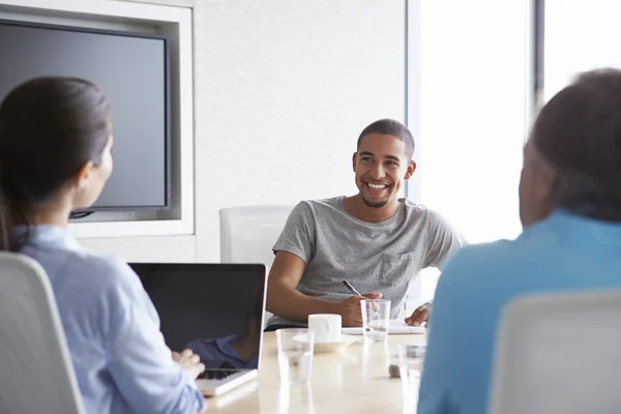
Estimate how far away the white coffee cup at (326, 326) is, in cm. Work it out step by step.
Opposite edges: (308, 328), (341, 328)
Actual size ≈ 8.3 cm
Size in pixels = 341 − 308 = 33 px
Focal length ≈ 930 px
Depth = focal length × actual size / size in pixels = 930 × 8.3 / 33 = 233.9 cm
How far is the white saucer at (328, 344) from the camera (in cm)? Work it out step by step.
Opposite edges: (292, 338), (358, 339)
Actual size ≈ 16.2 cm
Size in pixels = √((358 − 292)² + (339 − 338)²) = 66 px
Depth = focal length × actual size / size in pixels = 930 × 16.2 / 66 = 228.3 cm
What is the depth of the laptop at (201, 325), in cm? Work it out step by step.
Opposite edges: (130, 265), (265, 266)
Actual size ≈ 29.3 cm
Size in pixels = √((265 − 130)² + (266 − 265)²) = 135 px
Depth = focal length × actual size / size in pixels = 930 × 29.3 / 135 = 201.8 cm
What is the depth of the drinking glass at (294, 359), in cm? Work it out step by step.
Opposite edges: (294, 329), (294, 383)
Actual size ≈ 10.9 cm
Size in pixels = 383 − 329 = 54 px
Depth = focal length × actual size / size in pixels = 930 × 10.9 / 54 = 187.7 cm
